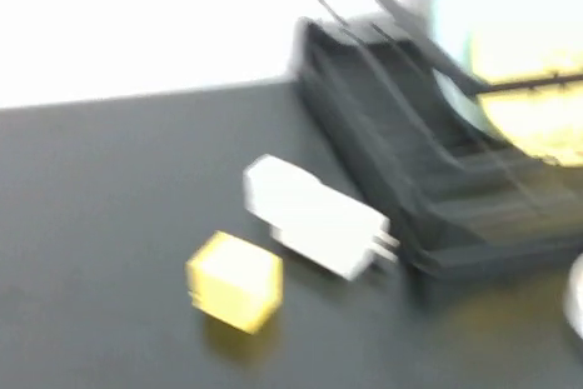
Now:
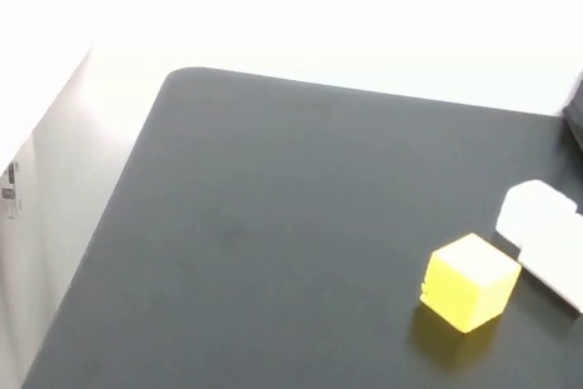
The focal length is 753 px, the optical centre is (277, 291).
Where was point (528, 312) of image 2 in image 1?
[299, 291]
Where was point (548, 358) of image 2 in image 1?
[323, 331]
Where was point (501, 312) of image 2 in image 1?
[275, 301]
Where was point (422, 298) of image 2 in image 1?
[197, 305]
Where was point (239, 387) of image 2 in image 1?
out of view
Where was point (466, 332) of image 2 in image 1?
[247, 330]
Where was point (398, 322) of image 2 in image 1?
[184, 339]
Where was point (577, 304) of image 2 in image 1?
[340, 272]
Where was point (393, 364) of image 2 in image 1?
[186, 384]
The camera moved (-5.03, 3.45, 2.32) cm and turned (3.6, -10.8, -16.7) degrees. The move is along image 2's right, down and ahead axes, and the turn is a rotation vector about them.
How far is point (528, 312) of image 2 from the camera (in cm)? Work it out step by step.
In image 1: (299, 291)
Lens distortion: small
Without the rotation = (299, 291) rotated by (-3.6, 10.8, 16.7) degrees = (434, 366)
Shift in x = 434 - 528 = -94 px
Pixels from centre = 434 - 277 = 157 px
Depth = (focal length * move right - pixels from centre * move ahead) / shift = (753 * (-5.03) - 157 * 2.32) / (-94) = (-3787.59 - 364.24) / (-94) = -4151.83 / (-94) = 44.2 cm
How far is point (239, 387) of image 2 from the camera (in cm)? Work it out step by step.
In image 1: out of view, so can't triangulate
Estimated depth ≈ 37.7 cm
